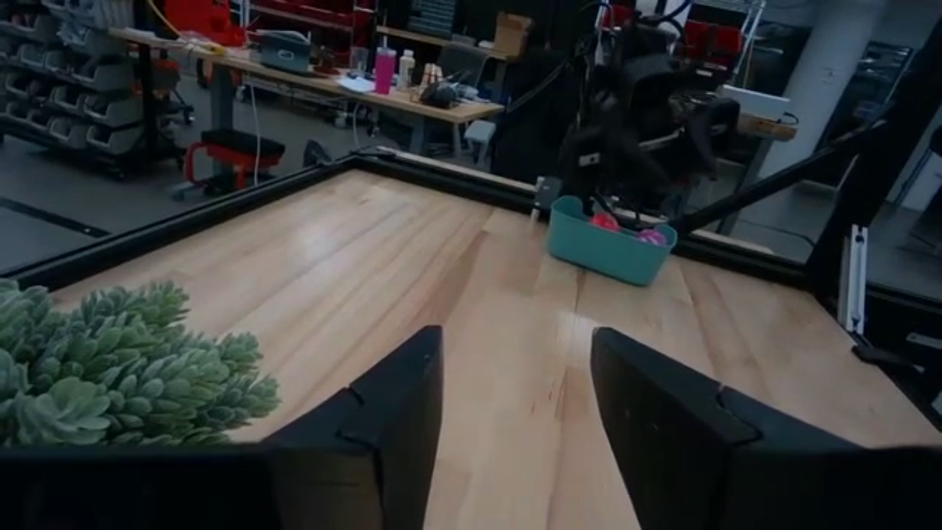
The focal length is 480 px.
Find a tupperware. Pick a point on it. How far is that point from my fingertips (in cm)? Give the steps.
Where the fingertips would meet: at (518, 353), depth ≈ 11.0 cm
Tupperware: at (610, 248), depth ≈ 57.1 cm
Forward = object depth - fingertip depth = 57.1 - 11.0 = 46.1 cm
Right of the fingertips ≈ 15.3 cm
Down from the fingertips ≈ -4.5 cm
Distance = sqrt(forward^2 + right^2 + down^2) = sqrt(46.1^2 + 15.3^2 + (-4.5)^2) = 48.8 cm
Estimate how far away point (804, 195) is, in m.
5.171
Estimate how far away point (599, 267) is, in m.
0.587
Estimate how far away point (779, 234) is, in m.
3.911
